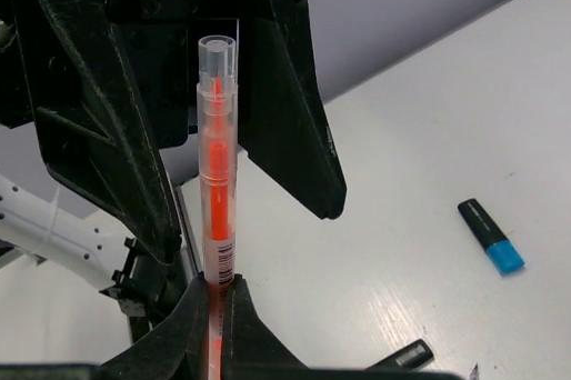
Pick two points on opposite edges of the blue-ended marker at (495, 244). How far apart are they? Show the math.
Physical size: about 10.4 cm
Edge pixels: (465, 201), (515, 271)
Apparent size = sqrt((515 - 465)^2 + (271 - 201)^2) = 86 px
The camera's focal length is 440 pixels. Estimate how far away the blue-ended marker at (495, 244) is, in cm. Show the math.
Depth = focal length * physical size / apparent size = 440 * 10.4 / 86 = 53.2 cm
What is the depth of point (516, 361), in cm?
44.0
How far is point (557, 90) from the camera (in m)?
0.59
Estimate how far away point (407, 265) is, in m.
0.55
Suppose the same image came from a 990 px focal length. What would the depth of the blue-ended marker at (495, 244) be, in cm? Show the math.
Depth = focal length * physical size / apparent size = 990 * 10.4 / 86 = 119.7 cm
